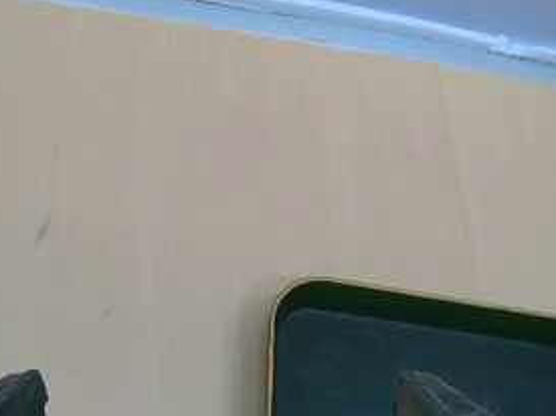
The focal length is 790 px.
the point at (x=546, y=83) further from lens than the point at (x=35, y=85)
yes

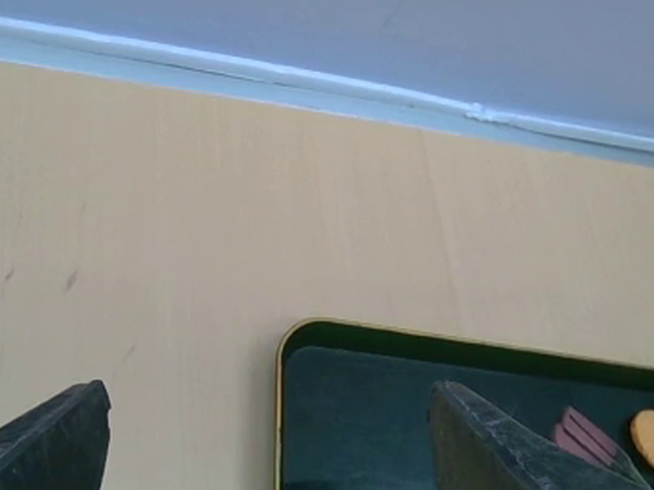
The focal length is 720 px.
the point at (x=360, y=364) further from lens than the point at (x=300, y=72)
no

